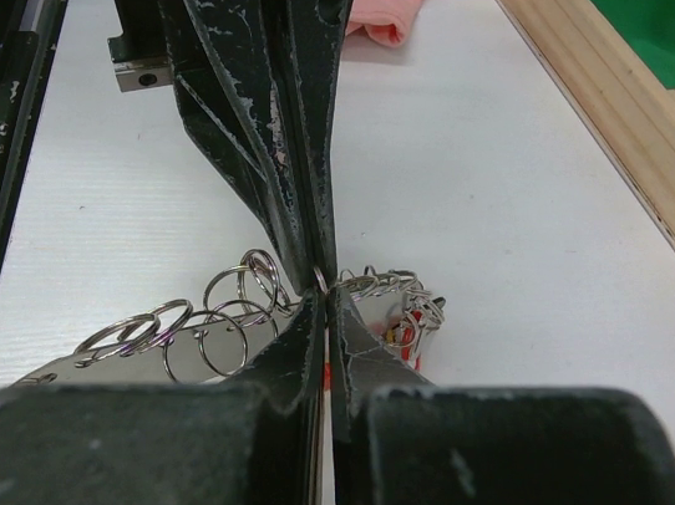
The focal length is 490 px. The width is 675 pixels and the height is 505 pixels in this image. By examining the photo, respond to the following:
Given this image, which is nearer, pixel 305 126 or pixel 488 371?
pixel 305 126

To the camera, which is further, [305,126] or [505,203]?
[505,203]

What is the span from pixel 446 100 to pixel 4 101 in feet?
0.947

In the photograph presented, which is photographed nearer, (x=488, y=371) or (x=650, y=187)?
(x=488, y=371)

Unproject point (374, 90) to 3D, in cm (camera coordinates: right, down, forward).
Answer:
(2.6, -11.6, 34.5)

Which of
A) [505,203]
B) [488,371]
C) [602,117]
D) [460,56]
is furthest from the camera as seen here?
[460,56]

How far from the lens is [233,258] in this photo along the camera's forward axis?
265 mm

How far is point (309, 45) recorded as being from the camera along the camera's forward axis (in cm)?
12.2

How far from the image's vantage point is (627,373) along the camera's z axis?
0.271 m

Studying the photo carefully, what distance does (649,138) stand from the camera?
0.318 meters

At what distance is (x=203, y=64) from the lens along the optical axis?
0.149 metres

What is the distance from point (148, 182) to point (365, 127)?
0.144 m

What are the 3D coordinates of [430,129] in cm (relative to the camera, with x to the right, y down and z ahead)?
(6.4, -8.5, 33.6)

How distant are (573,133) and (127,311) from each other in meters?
0.325

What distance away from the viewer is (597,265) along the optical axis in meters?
0.303

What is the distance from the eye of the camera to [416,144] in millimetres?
327

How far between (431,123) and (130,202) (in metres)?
0.204

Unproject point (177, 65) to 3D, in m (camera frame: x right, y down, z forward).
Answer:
(-0.049, -0.057, 0.147)

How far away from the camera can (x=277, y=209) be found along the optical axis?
136 mm

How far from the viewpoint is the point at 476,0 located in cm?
42.1

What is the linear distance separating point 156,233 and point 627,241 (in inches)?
11.54

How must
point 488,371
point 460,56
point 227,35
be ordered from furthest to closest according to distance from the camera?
1. point 460,56
2. point 488,371
3. point 227,35

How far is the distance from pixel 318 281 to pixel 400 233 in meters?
0.153
